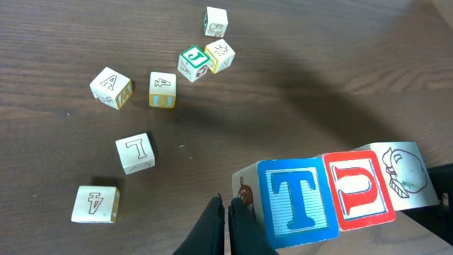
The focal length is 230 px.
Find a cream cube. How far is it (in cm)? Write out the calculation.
Pixel: (220, 54)
Edge pixels: (213, 42), (226, 68)
Apparent size = √((226 − 213)² + (68 − 42)²) = 29 px
True size ≈ 3.9 cm
Distance from the camera = focal length × true size ÷ apparent size = 230 × 3.9 ÷ 29 = 30.9 cm
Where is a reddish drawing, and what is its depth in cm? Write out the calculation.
Pixel: (403, 176)
Edge pixels: (399, 149), (411, 192)
Apparent size = √((411 − 399)² + (192 − 149)²) = 45 px
True size ≈ 2.0 cm
Distance from the camera = focal length × true size ÷ apparent size = 230 × 2.0 ÷ 45 = 10.2 cm
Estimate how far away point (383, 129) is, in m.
0.38
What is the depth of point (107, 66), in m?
0.28
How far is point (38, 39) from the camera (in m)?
0.27
